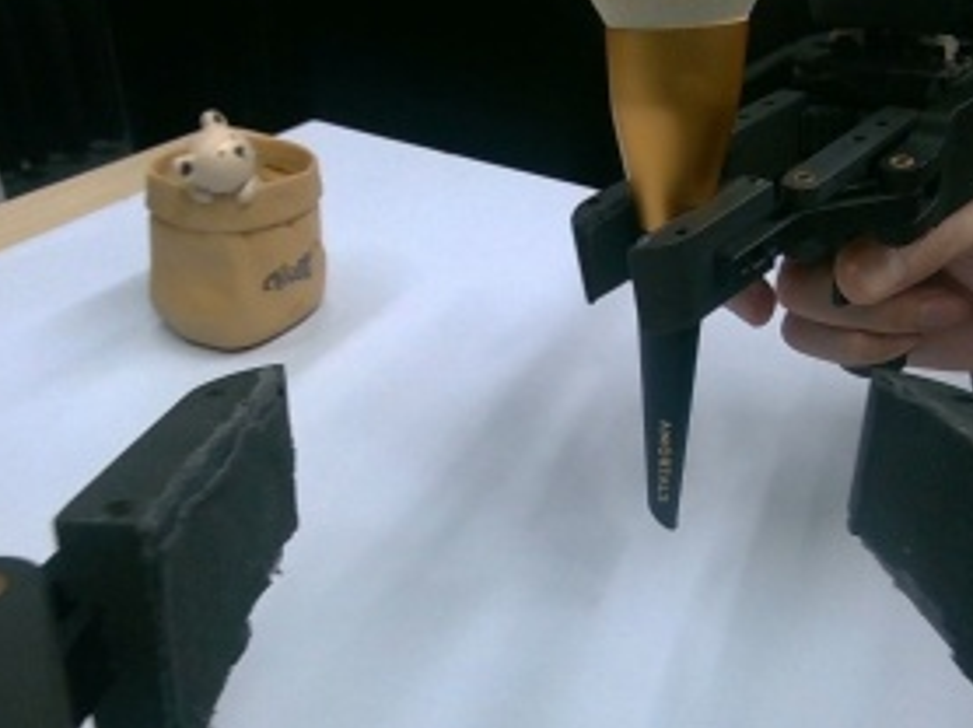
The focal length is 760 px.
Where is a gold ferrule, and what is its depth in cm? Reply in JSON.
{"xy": [673, 64], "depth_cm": 17.2}
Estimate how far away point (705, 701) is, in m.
0.232
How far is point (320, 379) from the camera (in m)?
0.346
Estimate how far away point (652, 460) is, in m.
0.216
